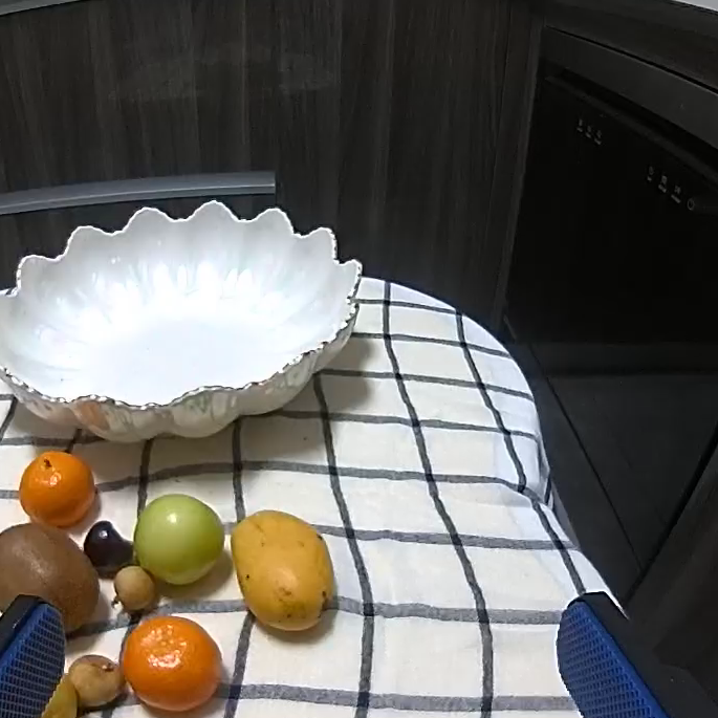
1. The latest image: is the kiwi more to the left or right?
left
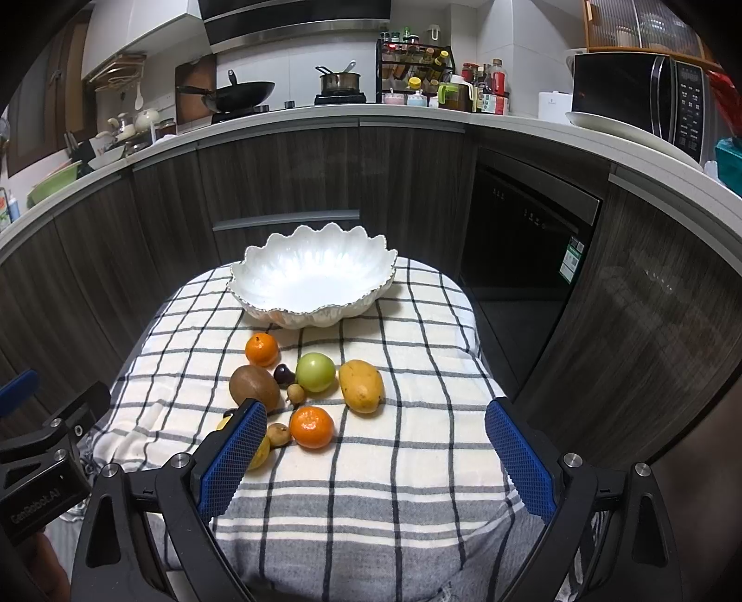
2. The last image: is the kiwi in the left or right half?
left
